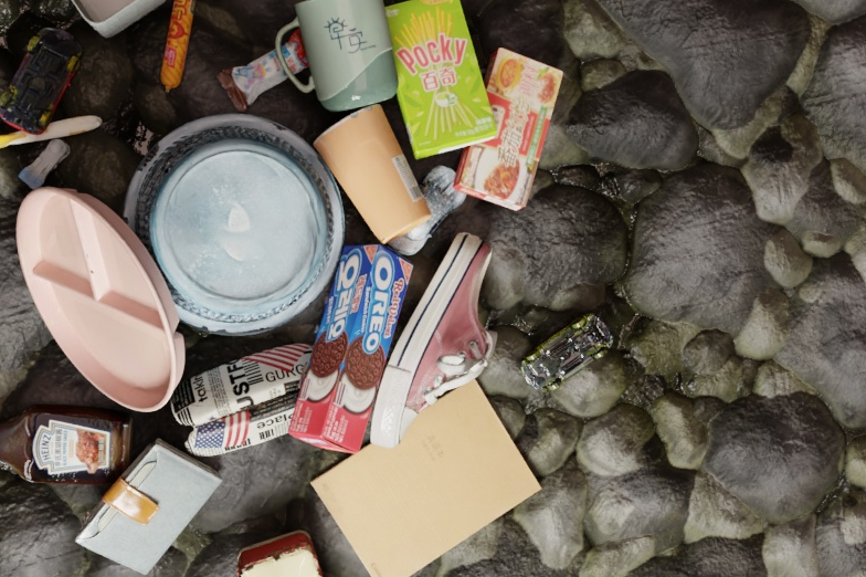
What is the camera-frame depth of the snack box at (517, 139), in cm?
104.8
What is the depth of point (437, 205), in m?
1.040
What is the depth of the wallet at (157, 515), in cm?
103.1
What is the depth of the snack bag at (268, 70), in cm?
101.8
